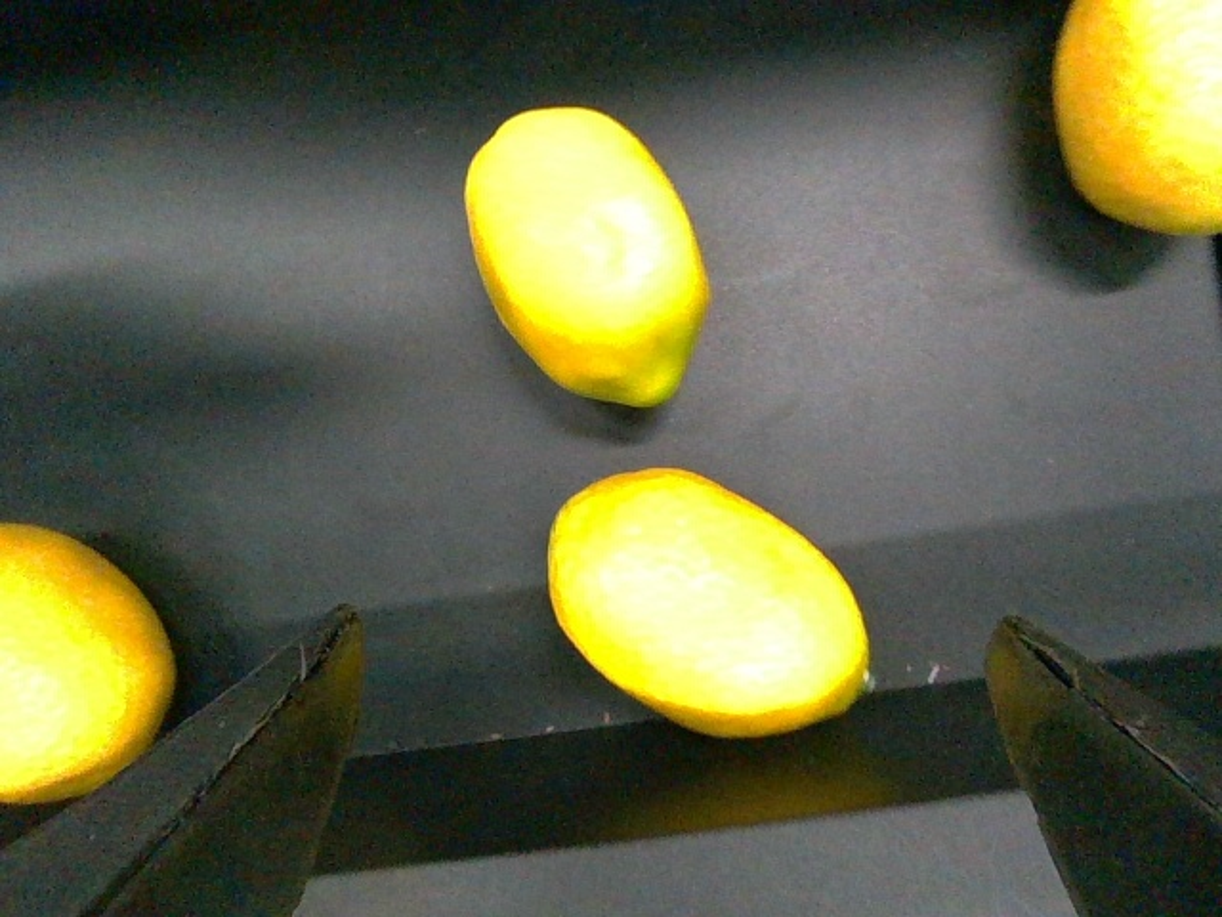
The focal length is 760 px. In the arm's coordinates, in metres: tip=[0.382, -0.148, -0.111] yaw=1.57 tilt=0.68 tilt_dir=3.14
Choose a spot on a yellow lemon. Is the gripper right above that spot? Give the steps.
Yellow lemon: at (707, 602)
Spot straight below the gripper: (643, 616)
Offset right in the image ~ 0.014 m
Offset up in the image ~ 0.003 m
Image right, in the arm's axes = (cos(yaw), sin(yaw)) = (cos(1.57), sin(1.57)) = (0.001, 1.000)
Image up, in the arm's axes = (-sin(yaw), cos(yaw)) = (-1.000, 0.001)
Move = offset right * image right + offset up * image up = 0.014 * (0.001, 1.000) + 0.003 * (-1.000, 0.001) = (-0.003, 0.014) m
New position = tip + move = (0.382, -0.148) + (-0.003, 0.014) = (0.379, -0.134) m
Length of the move = sqrt((-0.003)**2 + 0.014**2) = 0.014 m
Lined up (within 0.02 m)? 0.014 < 0.02, so yes
